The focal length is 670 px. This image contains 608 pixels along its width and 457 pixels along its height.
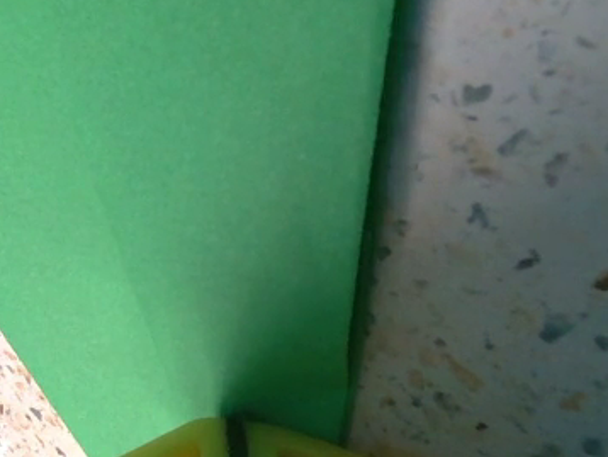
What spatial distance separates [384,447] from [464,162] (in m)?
0.038

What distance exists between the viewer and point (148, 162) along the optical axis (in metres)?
0.077

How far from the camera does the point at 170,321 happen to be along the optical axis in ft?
0.286

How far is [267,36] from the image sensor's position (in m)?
0.063

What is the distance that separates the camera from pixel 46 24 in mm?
76

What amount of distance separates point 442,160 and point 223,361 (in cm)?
3.9

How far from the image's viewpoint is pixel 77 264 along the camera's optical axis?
0.092 metres

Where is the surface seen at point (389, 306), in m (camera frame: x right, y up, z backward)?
(0.009, -0.008, -0.073)

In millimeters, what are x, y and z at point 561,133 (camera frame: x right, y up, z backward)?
(22, 8, -58)

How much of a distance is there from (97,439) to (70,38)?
68 mm

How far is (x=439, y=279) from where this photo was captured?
0.227 feet

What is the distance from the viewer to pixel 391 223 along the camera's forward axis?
2.71 inches

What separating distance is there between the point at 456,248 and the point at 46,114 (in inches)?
2.09

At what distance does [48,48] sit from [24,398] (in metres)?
0.070

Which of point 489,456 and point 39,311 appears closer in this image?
point 489,456

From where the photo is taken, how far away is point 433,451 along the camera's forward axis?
7.9 centimetres

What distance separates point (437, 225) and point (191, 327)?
36 mm

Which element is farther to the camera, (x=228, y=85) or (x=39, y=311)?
(x=39, y=311)

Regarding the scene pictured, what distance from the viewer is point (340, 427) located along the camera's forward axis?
0.083 m

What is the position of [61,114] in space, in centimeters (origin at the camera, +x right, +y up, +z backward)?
(-3.1, 1.4, -8.1)
